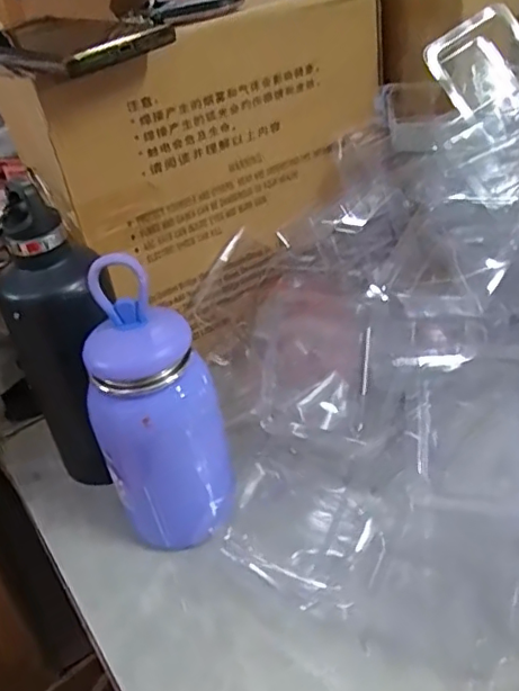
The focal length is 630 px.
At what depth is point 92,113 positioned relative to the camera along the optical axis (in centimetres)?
39.6

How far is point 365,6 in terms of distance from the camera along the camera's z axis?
18.68 inches

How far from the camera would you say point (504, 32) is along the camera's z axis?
0.443 meters

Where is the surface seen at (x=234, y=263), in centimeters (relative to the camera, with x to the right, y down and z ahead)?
(-2.1, -6.9, 52.0)

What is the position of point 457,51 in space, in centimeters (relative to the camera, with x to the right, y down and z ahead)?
(14.6, -21.9, 45.6)

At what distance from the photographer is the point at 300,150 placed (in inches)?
19.93

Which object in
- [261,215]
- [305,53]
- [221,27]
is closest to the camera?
[221,27]

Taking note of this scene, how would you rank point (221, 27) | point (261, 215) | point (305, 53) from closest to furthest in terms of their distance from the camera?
1. point (221, 27)
2. point (305, 53)
3. point (261, 215)

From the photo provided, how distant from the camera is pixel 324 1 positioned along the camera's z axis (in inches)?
17.89

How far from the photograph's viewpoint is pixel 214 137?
18.06 inches

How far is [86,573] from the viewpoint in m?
0.410

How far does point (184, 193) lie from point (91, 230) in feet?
0.245

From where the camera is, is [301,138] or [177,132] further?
[301,138]

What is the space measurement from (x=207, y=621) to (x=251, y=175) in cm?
31.8

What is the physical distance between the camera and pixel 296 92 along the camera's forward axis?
478mm

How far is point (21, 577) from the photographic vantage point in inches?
36.84

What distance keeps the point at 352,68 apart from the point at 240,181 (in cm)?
12.8

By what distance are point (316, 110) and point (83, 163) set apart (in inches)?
7.66

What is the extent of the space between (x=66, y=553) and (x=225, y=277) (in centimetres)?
23.9

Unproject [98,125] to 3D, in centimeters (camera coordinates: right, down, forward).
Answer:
(-10.6, -14.6, 40.4)

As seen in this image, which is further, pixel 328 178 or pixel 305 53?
pixel 328 178

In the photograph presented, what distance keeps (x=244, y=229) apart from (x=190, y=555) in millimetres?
248

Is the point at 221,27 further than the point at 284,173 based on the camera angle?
No
